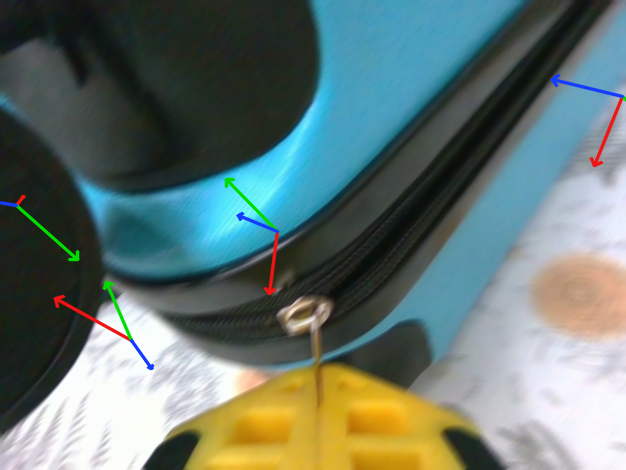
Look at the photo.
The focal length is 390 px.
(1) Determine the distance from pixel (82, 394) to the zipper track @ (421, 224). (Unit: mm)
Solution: About 283 millimeters.
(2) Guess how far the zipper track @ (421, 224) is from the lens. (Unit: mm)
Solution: About 100 millimeters.
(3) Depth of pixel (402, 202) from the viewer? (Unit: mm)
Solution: About 98 millimeters.
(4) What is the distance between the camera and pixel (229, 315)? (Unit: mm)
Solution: About 96 millimeters.
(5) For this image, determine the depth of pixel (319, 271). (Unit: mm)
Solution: About 90 millimeters.
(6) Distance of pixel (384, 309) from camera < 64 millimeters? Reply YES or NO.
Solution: NO.
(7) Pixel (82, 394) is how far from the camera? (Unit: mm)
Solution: About 274 millimeters.
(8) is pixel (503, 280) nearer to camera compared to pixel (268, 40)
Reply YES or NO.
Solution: NO.
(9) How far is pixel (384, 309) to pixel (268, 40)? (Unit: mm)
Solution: About 69 millimeters.
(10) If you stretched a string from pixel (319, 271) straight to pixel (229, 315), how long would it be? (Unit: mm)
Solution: About 25 millimeters.
